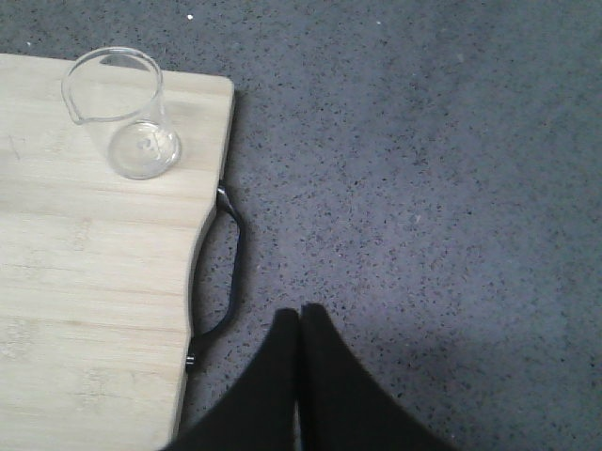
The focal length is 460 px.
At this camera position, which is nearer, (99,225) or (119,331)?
(119,331)

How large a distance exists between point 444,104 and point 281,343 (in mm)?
300

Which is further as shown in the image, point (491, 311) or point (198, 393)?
point (491, 311)

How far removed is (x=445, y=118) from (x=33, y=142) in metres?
0.28

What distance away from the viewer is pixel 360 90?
34.9cm

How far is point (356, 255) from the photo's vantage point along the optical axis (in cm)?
28.6

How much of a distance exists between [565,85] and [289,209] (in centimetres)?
25.0

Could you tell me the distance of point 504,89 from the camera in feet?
1.19

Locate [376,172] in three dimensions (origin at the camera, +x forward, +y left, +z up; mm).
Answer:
(316, -50, 30)

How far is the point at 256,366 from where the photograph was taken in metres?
0.09

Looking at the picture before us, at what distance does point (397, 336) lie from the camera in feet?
0.87

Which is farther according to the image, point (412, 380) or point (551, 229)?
point (551, 229)

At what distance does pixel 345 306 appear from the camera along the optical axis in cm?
27.0

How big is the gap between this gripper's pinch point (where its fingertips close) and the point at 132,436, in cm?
14.4

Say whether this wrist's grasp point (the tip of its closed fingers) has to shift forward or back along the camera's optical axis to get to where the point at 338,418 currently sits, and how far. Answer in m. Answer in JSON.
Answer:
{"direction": "back", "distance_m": 0.048}

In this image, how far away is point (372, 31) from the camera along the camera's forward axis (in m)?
0.38

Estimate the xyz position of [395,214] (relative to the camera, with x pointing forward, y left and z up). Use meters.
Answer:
(0.302, -0.060, 0.001)

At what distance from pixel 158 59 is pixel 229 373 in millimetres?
235

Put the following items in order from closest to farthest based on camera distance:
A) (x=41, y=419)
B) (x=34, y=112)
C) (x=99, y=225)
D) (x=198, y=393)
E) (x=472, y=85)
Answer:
1. (x=41, y=419)
2. (x=198, y=393)
3. (x=99, y=225)
4. (x=34, y=112)
5. (x=472, y=85)

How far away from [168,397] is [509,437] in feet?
0.58

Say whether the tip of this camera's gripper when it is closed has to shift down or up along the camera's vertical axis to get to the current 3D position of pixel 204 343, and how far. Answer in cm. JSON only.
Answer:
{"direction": "down", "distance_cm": 3.5}

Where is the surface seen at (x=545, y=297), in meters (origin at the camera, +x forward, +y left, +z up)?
(0.283, -0.146, -0.050)

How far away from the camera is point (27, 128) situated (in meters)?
0.29

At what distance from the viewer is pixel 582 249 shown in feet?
0.99

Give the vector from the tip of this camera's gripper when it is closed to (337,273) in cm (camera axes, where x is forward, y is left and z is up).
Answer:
(16.2, -1.9, -0.4)

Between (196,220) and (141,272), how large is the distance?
0.04m

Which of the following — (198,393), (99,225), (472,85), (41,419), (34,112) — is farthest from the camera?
(472,85)
